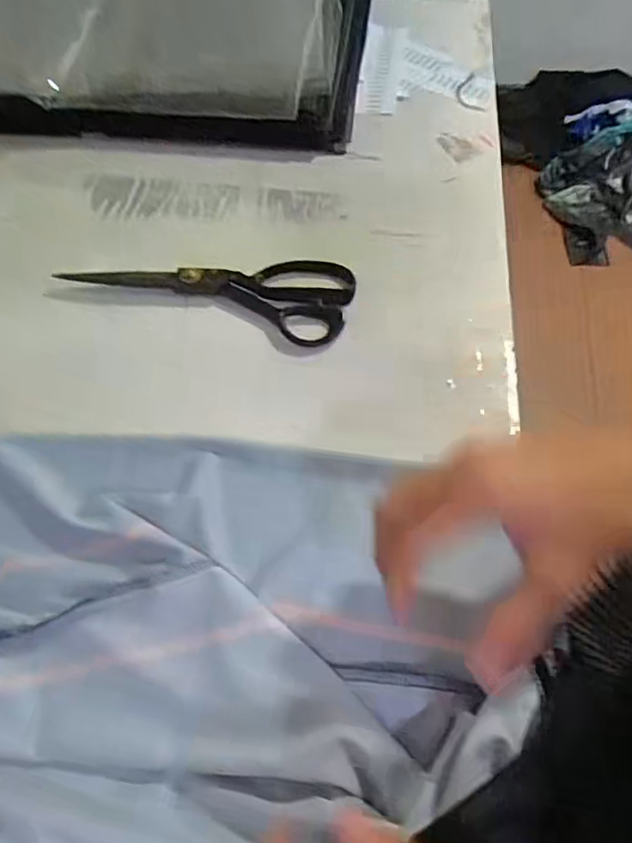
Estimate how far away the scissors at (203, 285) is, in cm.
48.1
